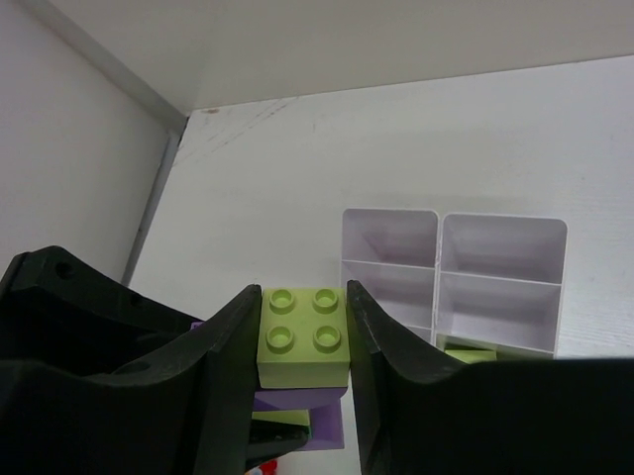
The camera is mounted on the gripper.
How far away does the surface at [142, 198] sit from the point where this was shot? In m, please.
Answer:
0.819 meters.
Kindly provide the distance between the surface at [334, 345] and the surface at [551, 337]. In m, please.
Answer:
0.281 meters.
Which is closer to where the photo was taken from, the surface at [240, 243] or the surface at [334, 345]?
Answer:
The surface at [334, 345].
The surface at [285, 302] — depth? In m, please.
Answer:
0.141 meters.
